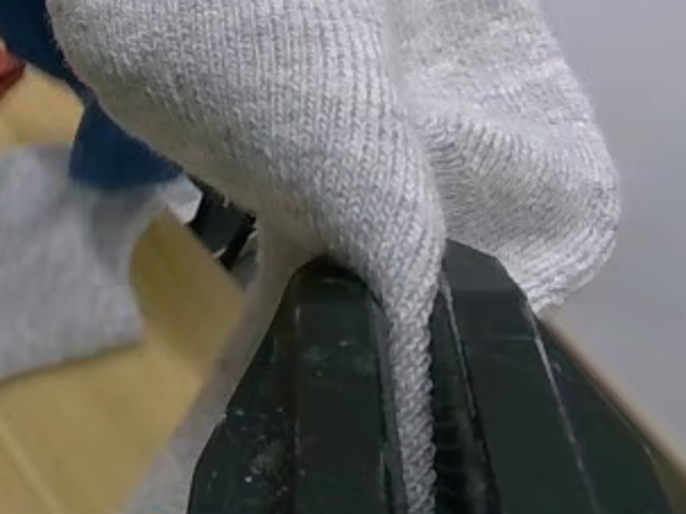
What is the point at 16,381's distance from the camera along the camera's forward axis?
0.960ft

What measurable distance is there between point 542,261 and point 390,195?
0.139ft

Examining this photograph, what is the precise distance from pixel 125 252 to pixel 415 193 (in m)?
0.261

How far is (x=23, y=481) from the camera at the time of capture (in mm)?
273

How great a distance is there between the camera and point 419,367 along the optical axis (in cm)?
7.6

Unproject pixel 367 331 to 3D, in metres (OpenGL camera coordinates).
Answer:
(0.002, -0.006, -0.073)

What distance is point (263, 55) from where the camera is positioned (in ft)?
0.283

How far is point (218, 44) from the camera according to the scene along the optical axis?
3.43 inches

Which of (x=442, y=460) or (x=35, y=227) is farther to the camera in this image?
(x=35, y=227)

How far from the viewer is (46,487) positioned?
10.81 inches

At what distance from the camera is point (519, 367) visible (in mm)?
71

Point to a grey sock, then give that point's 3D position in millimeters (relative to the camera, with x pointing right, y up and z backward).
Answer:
(333, 64), at (-1, 19, -86)

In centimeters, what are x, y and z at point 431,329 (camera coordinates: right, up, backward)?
(0.8, -0.6, -7.8)

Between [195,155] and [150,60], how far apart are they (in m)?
0.011

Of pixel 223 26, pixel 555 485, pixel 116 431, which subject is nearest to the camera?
pixel 555 485

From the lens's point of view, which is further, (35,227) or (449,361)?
(35,227)

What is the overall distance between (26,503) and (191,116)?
8.50 inches

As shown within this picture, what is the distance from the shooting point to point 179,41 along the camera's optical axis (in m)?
0.088
